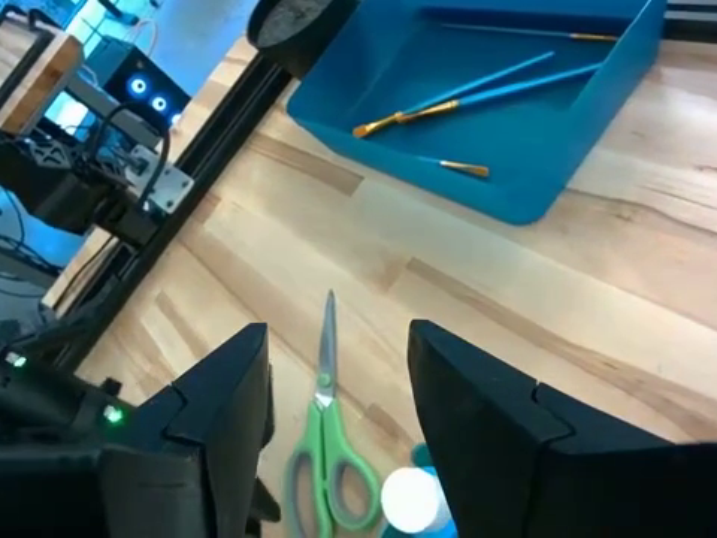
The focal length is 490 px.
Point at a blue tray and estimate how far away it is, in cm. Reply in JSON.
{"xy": [410, 50], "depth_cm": 49.6}
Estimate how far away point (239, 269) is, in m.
0.504
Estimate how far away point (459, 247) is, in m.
0.372
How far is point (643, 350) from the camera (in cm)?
27.6
